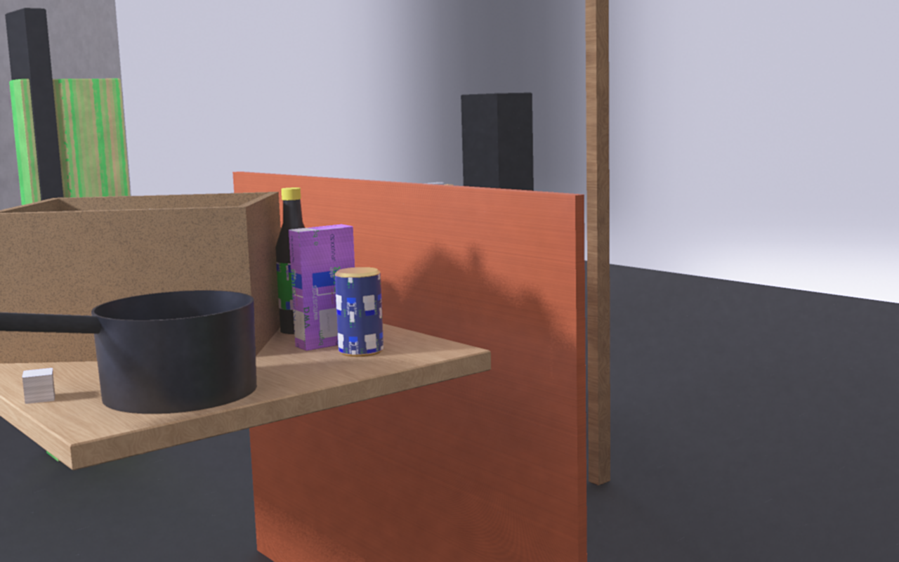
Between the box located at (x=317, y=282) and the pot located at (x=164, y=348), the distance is 0.35 m.
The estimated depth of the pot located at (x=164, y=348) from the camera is 1.21 m.
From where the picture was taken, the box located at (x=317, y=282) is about 1.52 m away.
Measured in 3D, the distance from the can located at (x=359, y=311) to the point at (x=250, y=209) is 0.22 m.
